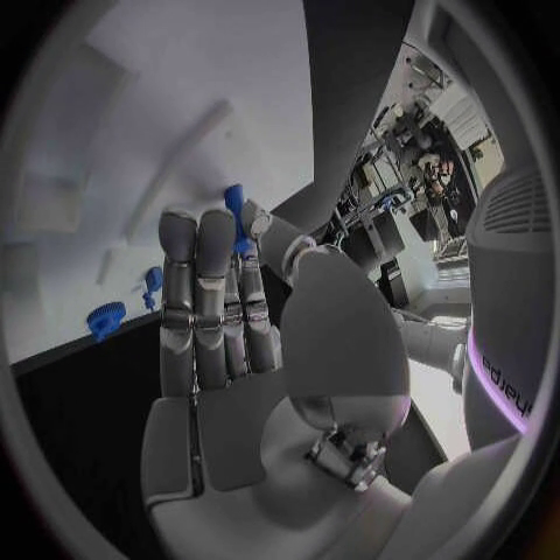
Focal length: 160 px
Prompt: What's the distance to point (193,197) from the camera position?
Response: It's 4.1in away.

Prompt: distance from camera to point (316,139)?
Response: Roughly 5.0in from the viewpoint.

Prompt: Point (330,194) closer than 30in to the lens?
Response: yes

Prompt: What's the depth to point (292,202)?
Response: Depth: 9.4in.

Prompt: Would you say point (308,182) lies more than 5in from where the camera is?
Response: yes

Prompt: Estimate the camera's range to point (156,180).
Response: Point (156,180) sits about 2.8in away.

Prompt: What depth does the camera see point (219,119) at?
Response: Roughly 2.6in from the viewpoint.

